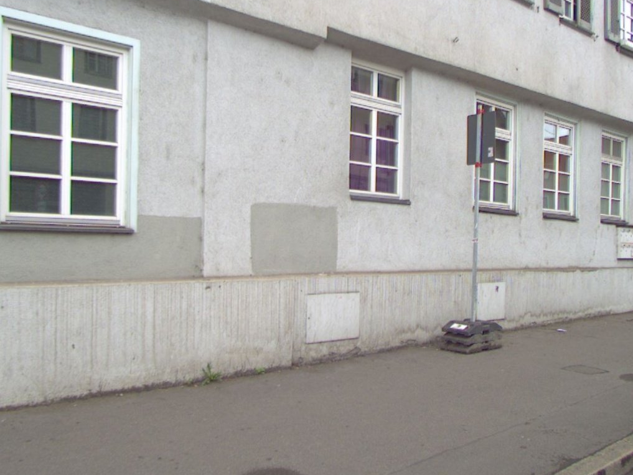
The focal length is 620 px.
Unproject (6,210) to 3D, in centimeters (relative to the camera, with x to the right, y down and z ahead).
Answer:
(-250, -21, 493)

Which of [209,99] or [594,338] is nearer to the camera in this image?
[209,99]

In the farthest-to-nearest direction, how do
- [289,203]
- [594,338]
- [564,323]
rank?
[564,323]
[594,338]
[289,203]

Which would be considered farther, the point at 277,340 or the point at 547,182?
the point at 547,182

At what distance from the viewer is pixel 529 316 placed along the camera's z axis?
9.77 meters

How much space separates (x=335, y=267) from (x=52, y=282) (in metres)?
3.18

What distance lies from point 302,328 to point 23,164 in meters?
3.19

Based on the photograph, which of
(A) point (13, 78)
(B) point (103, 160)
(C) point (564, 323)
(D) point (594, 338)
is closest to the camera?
(A) point (13, 78)

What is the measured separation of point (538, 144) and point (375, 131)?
3.71 metres

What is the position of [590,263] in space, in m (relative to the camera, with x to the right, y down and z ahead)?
(4.93, 0.46, 11.26)

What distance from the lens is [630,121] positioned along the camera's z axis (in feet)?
39.8

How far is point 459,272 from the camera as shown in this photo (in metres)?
8.54

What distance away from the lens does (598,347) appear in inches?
318

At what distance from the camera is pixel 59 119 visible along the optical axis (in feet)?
17.2

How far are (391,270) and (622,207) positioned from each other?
6.92 m

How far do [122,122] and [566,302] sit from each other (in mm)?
8070

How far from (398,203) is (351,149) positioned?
0.88 metres

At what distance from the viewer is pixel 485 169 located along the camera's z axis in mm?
9378

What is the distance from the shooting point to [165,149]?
19.0ft

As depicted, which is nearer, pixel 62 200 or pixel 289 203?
pixel 62 200

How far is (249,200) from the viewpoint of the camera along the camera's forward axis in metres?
6.37

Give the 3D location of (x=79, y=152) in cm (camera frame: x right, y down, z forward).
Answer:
(-206, -71, 534)

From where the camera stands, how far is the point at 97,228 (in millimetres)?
5317
